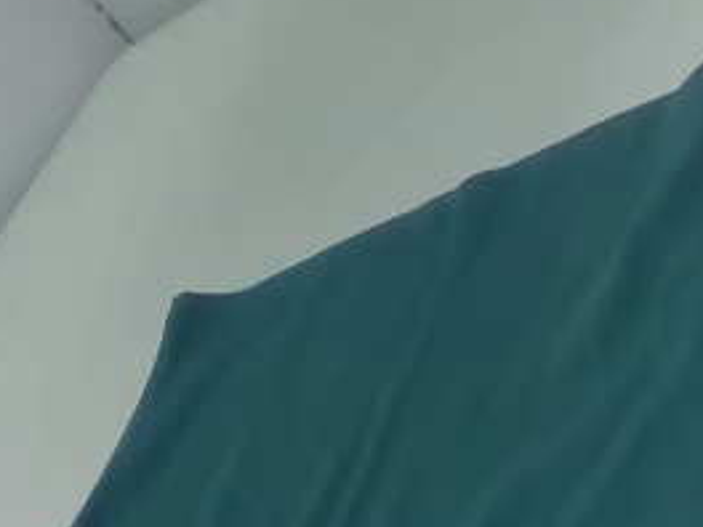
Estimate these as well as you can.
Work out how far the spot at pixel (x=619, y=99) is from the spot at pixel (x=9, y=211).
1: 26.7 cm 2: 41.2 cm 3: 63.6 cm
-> 3: 63.6 cm
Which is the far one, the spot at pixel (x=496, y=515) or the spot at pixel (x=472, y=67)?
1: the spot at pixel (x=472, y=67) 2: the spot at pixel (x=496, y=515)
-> 1: the spot at pixel (x=472, y=67)
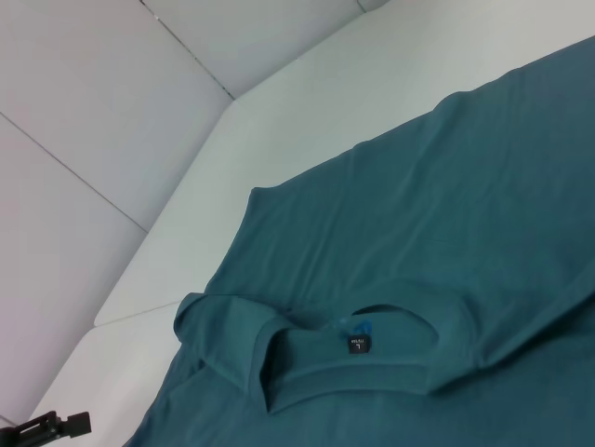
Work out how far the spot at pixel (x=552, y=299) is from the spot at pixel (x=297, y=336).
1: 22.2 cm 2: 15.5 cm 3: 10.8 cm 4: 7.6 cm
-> 1: 22.2 cm
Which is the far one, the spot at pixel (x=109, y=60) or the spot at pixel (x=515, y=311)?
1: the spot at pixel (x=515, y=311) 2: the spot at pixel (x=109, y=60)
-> 2: the spot at pixel (x=109, y=60)
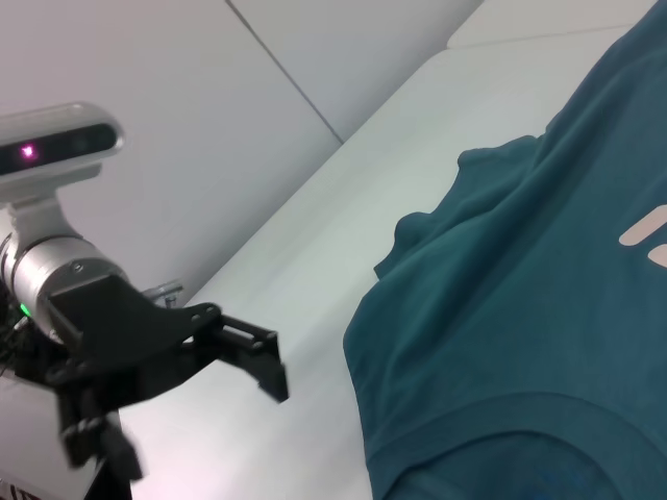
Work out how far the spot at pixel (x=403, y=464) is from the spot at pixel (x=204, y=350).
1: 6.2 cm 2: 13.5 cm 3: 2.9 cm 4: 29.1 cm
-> 2: 13.5 cm
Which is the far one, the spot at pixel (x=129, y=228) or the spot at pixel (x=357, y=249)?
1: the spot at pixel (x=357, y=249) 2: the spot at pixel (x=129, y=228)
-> 2: the spot at pixel (x=129, y=228)
